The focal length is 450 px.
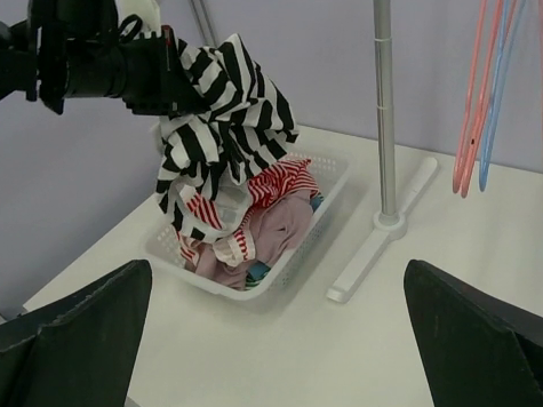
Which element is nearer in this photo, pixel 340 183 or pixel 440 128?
pixel 340 183

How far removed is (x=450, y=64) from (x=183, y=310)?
0.628 m

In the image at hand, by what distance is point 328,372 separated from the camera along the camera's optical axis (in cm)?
61.7

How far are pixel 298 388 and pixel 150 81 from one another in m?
0.439

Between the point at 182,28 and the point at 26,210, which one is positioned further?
the point at 182,28

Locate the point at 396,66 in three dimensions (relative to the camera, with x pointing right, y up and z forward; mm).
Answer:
(236, 259, 843)

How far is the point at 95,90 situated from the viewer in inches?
17.76

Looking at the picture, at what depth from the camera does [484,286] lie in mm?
657

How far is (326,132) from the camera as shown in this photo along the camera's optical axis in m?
1.069

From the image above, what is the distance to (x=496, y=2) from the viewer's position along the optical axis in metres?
0.650

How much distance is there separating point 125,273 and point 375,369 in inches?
21.65

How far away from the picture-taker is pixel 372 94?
92.1 cm

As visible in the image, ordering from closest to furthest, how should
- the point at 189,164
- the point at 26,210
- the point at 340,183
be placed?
the point at 189,164, the point at 340,183, the point at 26,210

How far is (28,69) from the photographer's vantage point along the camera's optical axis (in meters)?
0.399

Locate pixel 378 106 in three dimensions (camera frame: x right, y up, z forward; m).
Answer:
(0.149, 0.134, 0.619)

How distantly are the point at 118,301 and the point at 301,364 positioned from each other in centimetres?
56.3

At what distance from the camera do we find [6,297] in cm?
88.8

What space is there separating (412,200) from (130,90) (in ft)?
1.742

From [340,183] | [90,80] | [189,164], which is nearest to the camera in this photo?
[90,80]

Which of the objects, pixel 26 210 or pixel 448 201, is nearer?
pixel 448 201

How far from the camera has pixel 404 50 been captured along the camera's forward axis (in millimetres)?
811

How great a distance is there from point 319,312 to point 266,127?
295 millimetres

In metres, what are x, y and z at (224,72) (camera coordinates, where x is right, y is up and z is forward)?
(-0.058, 0.164, 0.564)
